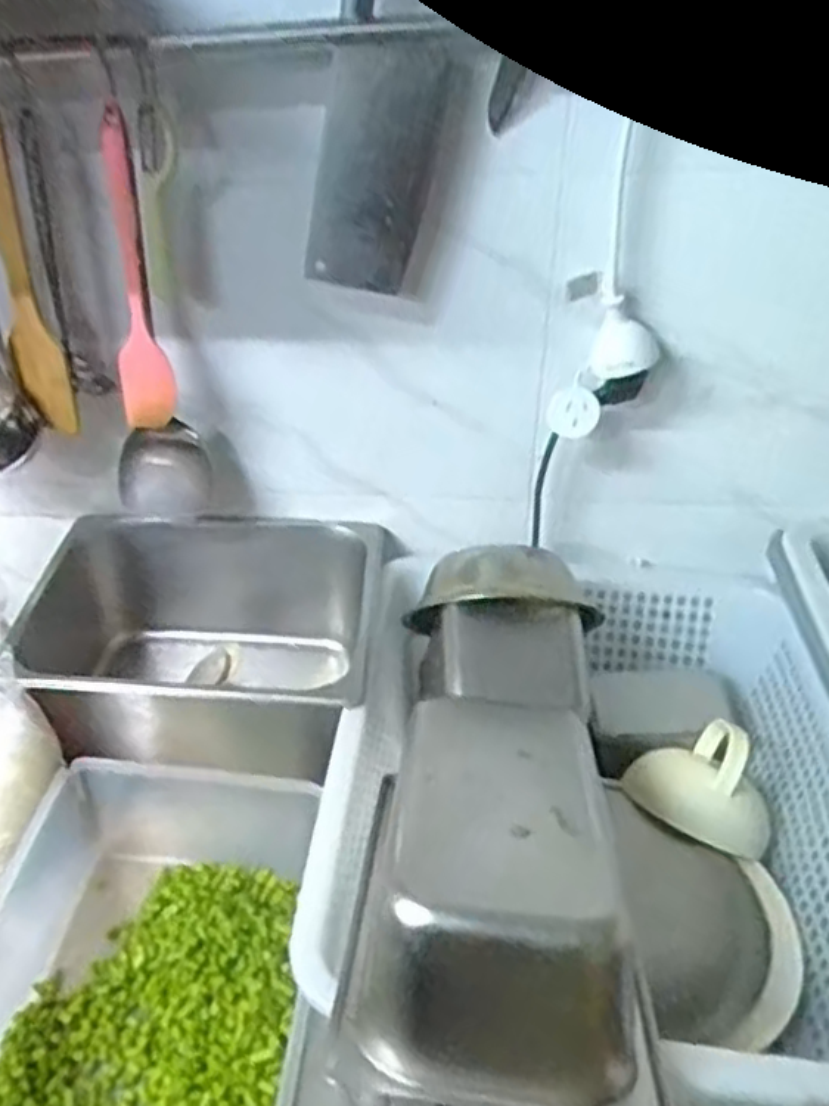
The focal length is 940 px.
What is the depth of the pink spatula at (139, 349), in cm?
80.2
